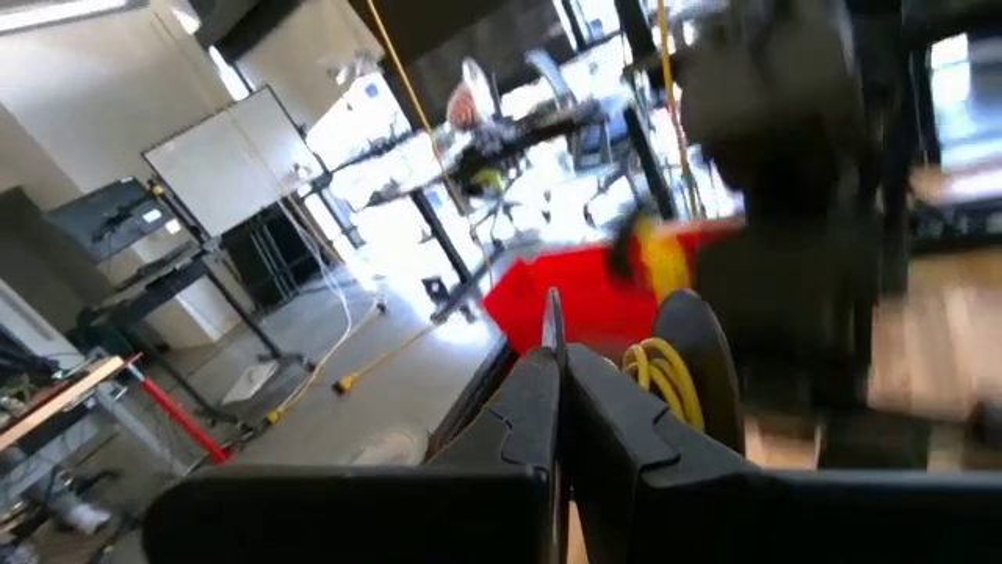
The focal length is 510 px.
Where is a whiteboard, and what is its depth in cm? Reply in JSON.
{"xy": [224, 163], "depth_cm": 372.0}
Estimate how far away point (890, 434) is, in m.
0.184
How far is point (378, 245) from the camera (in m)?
4.856
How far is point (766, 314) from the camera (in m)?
0.175
